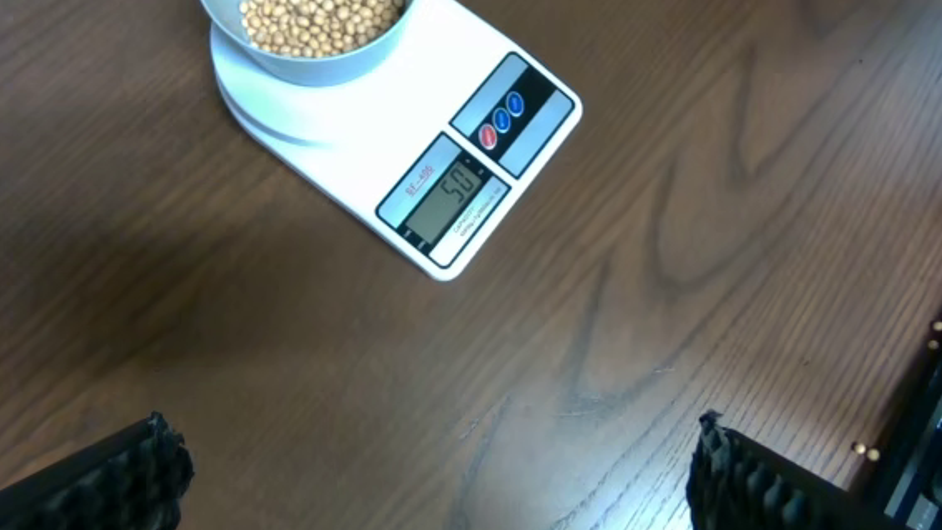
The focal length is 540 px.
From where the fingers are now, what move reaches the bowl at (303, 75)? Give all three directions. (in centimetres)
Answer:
You'd move 7.7cm to the left, 3.6cm up and 24.1cm forward.
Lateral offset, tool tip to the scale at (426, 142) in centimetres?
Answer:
It's 1.0cm to the left.
